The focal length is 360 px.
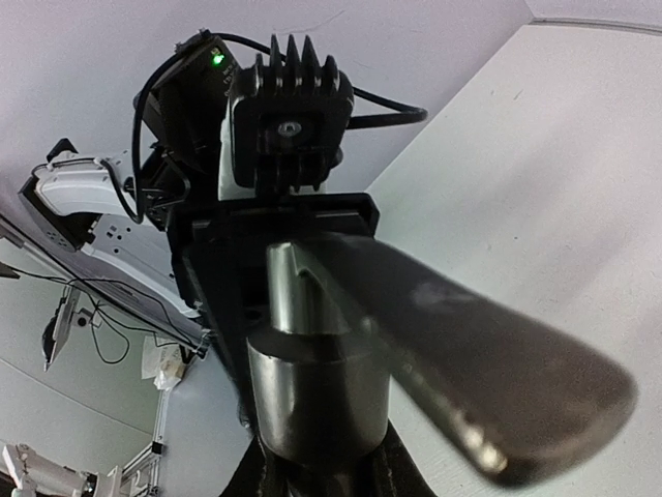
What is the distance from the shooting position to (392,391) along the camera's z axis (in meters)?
0.363

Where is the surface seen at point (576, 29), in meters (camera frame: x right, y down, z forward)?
(0.414, -0.359, 0.404)

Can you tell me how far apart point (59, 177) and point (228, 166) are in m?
0.289

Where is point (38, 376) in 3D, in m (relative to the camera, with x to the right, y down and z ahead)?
(-1.397, 0.625, 1.284)

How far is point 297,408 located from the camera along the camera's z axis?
6.8 cm

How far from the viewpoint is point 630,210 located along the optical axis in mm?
244

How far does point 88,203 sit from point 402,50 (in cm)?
55.2

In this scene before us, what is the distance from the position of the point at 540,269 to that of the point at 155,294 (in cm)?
71.8

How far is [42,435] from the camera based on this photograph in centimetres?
132.8

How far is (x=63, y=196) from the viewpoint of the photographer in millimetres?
312

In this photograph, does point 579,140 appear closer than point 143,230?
Yes

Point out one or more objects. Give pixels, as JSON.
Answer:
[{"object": "lever handle", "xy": [465, 362]}]

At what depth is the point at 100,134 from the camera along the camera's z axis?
1.779ft

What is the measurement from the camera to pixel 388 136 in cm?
63.4

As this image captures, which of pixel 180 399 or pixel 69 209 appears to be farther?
pixel 180 399

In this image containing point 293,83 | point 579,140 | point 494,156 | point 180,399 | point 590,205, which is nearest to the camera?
point 293,83

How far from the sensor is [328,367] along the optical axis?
66 mm

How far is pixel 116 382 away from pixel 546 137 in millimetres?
1815
